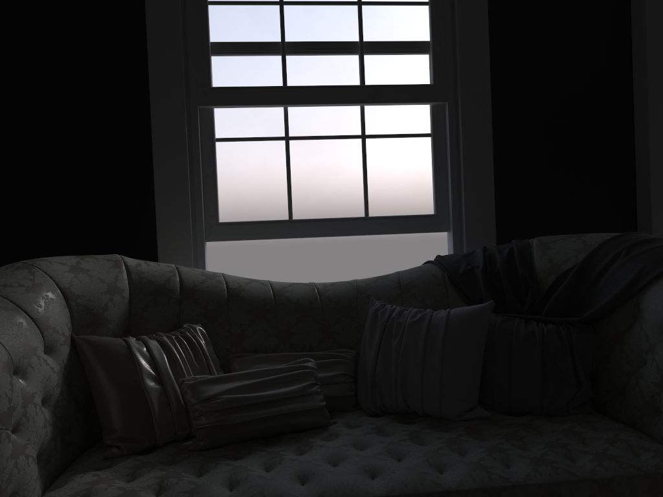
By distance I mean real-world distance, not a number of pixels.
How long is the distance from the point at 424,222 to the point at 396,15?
115 centimetres

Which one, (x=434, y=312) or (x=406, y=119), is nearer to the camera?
(x=434, y=312)

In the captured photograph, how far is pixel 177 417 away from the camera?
6.70 feet

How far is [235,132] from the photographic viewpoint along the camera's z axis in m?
3.14

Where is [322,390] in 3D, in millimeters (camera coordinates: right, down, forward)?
(-36, 501, 2203)

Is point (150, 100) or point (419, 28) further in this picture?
point (419, 28)

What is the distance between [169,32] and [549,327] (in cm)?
235

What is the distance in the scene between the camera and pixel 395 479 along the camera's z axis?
1682mm

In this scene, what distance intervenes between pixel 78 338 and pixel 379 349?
116 cm

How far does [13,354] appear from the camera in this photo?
1.75 m

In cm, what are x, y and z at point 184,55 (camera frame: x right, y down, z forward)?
(-78, -108, 304)

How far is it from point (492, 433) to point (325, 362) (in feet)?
2.35

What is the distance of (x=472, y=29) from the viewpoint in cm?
316

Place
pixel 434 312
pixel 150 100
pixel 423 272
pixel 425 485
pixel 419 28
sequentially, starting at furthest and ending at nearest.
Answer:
pixel 419 28 > pixel 150 100 > pixel 423 272 > pixel 434 312 > pixel 425 485

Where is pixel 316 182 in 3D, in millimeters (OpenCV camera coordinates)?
(-85, -430, 3197)

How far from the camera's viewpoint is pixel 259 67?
3.10 metres

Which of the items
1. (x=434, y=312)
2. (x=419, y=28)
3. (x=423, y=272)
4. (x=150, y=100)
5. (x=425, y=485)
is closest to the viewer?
(x=425, y=485)

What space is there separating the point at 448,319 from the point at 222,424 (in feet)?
3.14

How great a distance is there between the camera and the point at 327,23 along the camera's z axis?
3132 millimetres

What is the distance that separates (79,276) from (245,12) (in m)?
1.71

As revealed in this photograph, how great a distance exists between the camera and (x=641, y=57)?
3.32 meters

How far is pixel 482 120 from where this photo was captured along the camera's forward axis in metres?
3.18

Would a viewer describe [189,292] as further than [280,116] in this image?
No
